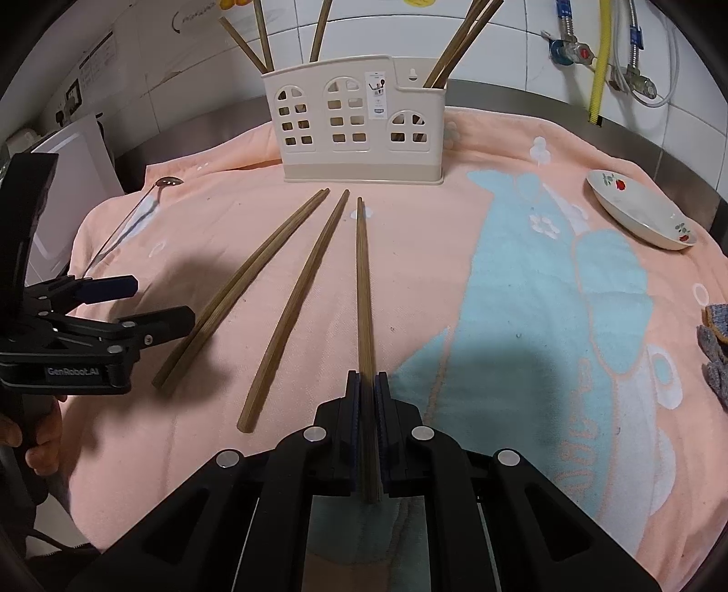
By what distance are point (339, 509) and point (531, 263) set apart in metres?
0.20

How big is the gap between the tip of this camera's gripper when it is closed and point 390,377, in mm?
13

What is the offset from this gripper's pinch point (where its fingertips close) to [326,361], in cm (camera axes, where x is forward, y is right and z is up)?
(1.2, -2.0, 1.0)

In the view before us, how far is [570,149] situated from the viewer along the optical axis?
0.899 ft

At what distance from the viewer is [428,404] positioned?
121 mm

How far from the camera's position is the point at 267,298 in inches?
6.91

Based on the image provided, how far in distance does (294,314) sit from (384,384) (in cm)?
7.9

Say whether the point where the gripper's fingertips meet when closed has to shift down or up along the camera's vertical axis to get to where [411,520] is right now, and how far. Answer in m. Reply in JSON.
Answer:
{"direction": "down", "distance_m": 0.047}

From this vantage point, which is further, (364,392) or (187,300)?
(187,300)

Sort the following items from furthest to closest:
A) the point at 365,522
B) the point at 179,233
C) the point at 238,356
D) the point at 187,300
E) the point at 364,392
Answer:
the point at 179,233 → the point at 187,300 → the point at 238,356 → the point at 364,392 → the point at 365,522

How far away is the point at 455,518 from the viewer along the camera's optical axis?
0.04 meters

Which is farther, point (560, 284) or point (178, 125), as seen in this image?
point (178, 125)

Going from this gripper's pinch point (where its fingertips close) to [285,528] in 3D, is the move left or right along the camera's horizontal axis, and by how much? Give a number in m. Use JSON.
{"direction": "left", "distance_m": 0.017}

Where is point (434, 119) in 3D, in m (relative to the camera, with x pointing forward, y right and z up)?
(0.220, 0.069, 0.184)

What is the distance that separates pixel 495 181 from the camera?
10.92 inches

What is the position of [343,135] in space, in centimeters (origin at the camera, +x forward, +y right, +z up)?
(25.0, -2.0, 18.0)

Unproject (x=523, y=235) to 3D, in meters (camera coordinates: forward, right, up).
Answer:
(0.203, 0.135, 0.063)

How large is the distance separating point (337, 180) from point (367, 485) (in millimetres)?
291

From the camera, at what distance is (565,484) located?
82mm

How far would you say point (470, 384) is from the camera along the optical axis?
0.12 m

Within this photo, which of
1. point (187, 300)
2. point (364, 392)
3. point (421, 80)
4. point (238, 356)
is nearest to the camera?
point (364, 392)

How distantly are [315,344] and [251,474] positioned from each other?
0.09m

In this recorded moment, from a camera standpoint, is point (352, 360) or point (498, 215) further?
point (498, 215)

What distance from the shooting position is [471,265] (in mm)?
181

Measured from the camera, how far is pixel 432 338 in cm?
14.5

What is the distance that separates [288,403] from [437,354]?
7.8 centimetres

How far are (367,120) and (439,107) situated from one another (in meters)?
0.07
